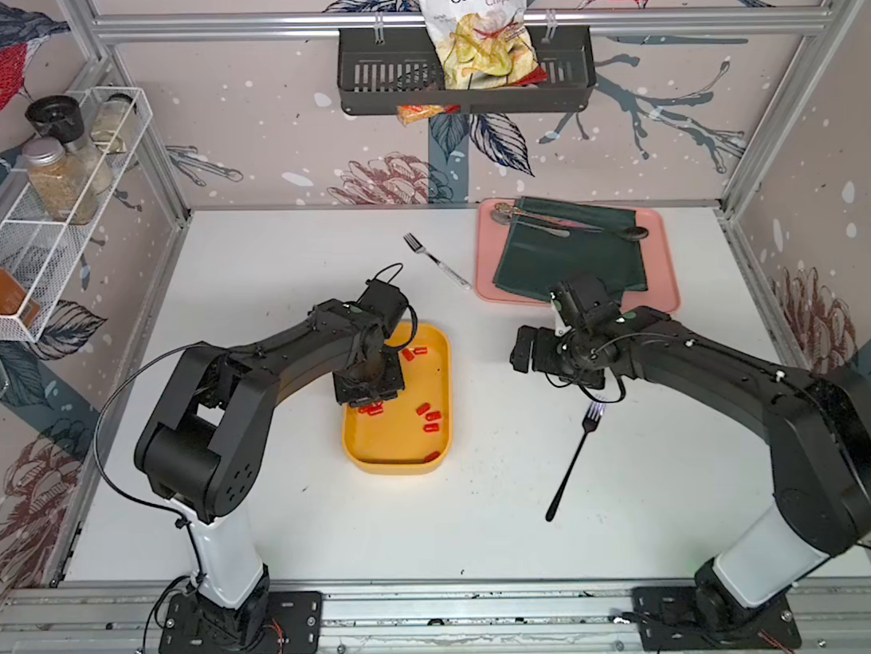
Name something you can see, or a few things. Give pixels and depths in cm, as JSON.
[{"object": "purple black fork", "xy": [594, 413], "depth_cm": 92.8}, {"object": "clear spice jar", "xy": [114, 116], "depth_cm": 87.7}, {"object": "silver fork", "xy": [464, 282], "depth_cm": 110.1}, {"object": "dark spoon on cloth", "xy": [508, 212], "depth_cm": 120.9}, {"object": "silver lid spice jar", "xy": [55, 174], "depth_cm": 72.2}, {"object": "black lid spice jar", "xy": [59, 116], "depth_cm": 74.8}]
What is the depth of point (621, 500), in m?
0.853
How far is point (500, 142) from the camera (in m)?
1.184
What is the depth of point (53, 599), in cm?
78.0
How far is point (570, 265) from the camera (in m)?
1.137
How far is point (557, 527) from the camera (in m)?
0.827
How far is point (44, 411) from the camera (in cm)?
86.1
